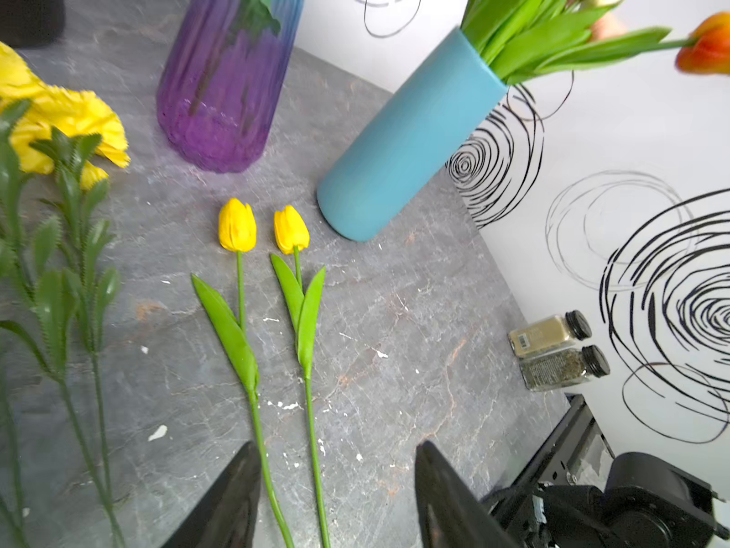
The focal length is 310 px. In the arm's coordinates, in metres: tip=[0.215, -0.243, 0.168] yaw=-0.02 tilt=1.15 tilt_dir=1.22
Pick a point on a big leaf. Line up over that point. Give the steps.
Big leaf: at (231, 335)
Going straight down, the gripper lands at: (198, 472)
Error right in the picture ≈ 0.001 m
Error up in the picture ≈ 0.089 m
Picture right, in the arm's axes = (cos(yaw), sin(yaw)) = (cos(-0.02), sin(-0.02)) = (1.000, -0.020)
Picture up, in the arm's axes = (-sin(yaw), cos(yaw)) = (0.020, 1.000)
Move = error right * picture right + error up * picture up = 0.001 * (1.000, -0.020) + 0.089 * (0.020, 1.000) = (0.003, 0.089) m
Target = tip + move = (0.215, -0.243) + (0.003, 0.089) = (0.218, -0.154) m
Length of the move = sqrt(0.003^2 + 0.089^2) = 0.089 m
Already lined up (within 0.02 m)? 0.089 >= 0.02, so no
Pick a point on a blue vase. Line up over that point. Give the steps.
Blue vase: at (429, 117)
Going straight down, the gripper lands at: (198, 472)
Error right in the picture ≈ 0.098 m
Error up in the picture ≈ 0.257 m
Picture right, in the arm's axes = (cos(yaw), sin(yaw)) = (cos(-0.02), sin(-0.02)) = (1.000, -0.020)
Picture up, in the arm's axes = (-sin(yaw), cos(yaw)) = (0.020, 1.000)
Move = error right * picture right + error up * picture up = 0.098 * (1.000, -0.020) + 0.257 * (0.020, 1.000) = (0.103, 0.255) m
Target = tip + move = (0.215, -0.243) + (0.103, 0.255) = (0.318, 0.012) m
Length of the move = sqrt(0.103^2 + 0.255^2) = 0.275 m
Already lined up (within 0.02 m)? 0.275 >= 0.02, so no
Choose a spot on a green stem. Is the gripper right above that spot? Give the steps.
Green stem: at (252, 396)
Going straight down, the gripper lands at: (198, 472)
Error right in the picture ≈ 0.026 m
Error up in the picture ≈ 0.048 m
Picture right, in the arm's axes = (cos(yaw), sin(yaw)) = (cos(-0.02), sin(-0.02)) = (1.000, -0.020)
Picture up, in the arm's axes = (-sin(yaw), cos(yaw)) = (0.020, 1.000)
Move = error right * picture right + error up * picture up = 0.026 * (1.000, -0.020) + 0.048 * (0.020, 1.000) = (0.027, 0.047) m
Target = tip + move = (0.215, -0.243) + (0.027, 0.047) = (0.242, -0.196) m
Length of the move = sqrt(0.027^2 + 0.047^2) = 0.054 m
Lined up (within 0.02 m)? 0.054 >= 0.02, so no
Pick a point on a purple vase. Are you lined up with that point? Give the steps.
Purple vase: at (219, 88)
Going straight down, the gripper lands at: (198, 472)
Error right in the picture ≈ -0.066 m (as if seen from straight overhead; perspective puts the point's pixel right of the landing spot)
Error up in the picture ≈ 0.257 m
Picture right, in the arm's axes = (cos(yaw), sin(yaw)) = (cos(-0.02), sin(-0.02)) = (1.000, -0.020)
Picture up, in the arm's axes = (-sin(yaw), cos(yaw)) = (0.020, 1.000)
Move = error right * picture right + error up * picture up = -0.066 * (1.000, -0.020) + 0.257 * (0.020, 1.000) = (-0.061, 0.258) m
Target = tip + move = (0.215, -0.243) + (-0.061, 0.258) = (0.154, 0.015) m
Length of the move = sqrt((-0.061)^2 + 0.258^2) = 0.265 m
Lined up (within 0.02 m)? 0.265 >= 0.02, so no
